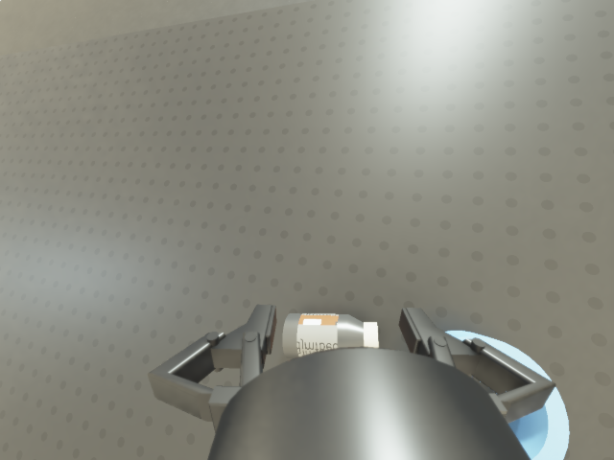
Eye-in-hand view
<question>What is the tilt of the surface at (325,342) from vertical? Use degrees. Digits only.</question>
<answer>83</answer>
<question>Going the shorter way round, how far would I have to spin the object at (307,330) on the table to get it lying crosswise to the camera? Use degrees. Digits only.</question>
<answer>0</answer>
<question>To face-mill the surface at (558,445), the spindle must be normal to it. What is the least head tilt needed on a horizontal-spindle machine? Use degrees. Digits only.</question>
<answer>90</answer>
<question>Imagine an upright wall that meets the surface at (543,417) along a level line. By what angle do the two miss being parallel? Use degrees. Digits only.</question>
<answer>1</answer>
